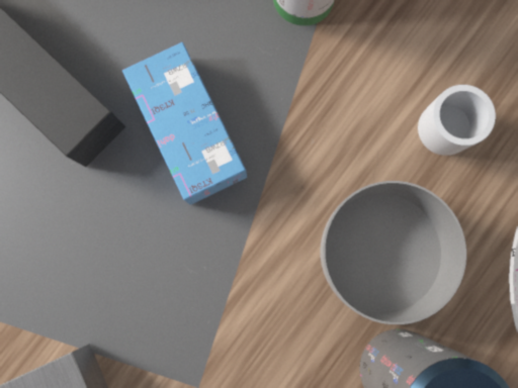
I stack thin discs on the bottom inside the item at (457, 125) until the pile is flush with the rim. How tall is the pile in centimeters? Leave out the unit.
3.4

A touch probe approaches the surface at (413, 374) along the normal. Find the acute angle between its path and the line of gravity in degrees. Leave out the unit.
89

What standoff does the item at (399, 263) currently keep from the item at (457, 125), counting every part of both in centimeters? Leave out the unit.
3.5

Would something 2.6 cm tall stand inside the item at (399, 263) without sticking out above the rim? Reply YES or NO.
YES

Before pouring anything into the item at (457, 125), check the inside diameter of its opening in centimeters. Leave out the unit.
3.2

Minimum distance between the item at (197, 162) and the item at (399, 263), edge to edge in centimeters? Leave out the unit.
6.2

